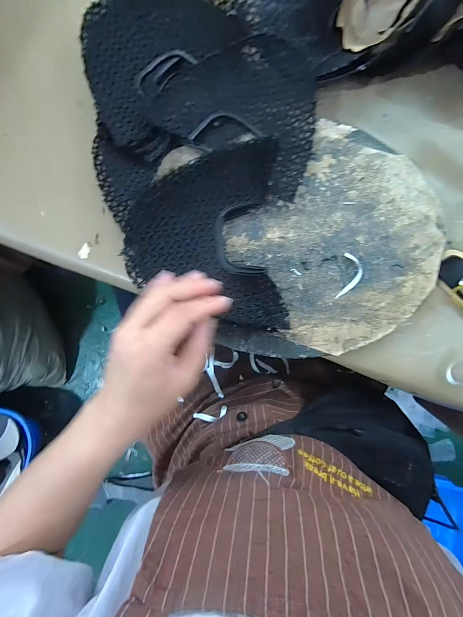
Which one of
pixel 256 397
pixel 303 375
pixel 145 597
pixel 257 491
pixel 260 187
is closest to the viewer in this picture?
pixel 145 597

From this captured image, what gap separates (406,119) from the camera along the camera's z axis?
0.33m

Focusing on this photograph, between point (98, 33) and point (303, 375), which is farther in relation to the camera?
point (303, 375)

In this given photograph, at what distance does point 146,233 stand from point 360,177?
255 mm

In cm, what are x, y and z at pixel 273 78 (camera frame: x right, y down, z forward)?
(4.9, -26.7, 31.4)

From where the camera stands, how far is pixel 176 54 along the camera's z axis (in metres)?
0.33

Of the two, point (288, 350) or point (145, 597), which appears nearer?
point (145, 597)

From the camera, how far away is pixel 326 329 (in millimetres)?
310

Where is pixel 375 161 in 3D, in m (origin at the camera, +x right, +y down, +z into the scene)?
(0.168, -0.171, 0.317)

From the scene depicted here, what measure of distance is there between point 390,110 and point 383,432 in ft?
1.34

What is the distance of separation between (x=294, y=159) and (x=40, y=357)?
104.1 centimetres

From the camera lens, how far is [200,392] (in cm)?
44.3

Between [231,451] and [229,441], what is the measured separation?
0.096ft

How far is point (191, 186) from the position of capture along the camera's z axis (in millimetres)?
295

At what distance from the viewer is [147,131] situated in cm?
31.6

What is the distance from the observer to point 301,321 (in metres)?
0.31

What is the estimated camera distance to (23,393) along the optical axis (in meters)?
1.09

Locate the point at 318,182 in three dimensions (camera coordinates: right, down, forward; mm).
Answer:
(103, -149, 321)

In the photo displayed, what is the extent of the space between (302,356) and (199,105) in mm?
318

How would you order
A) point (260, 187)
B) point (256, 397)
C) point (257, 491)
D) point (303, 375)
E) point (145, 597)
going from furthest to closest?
point (303, 375), point (256, 397), point (260, 187), point (257, 491), point (145, 597)

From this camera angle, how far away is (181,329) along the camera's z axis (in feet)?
0.65

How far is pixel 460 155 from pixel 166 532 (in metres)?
0.50
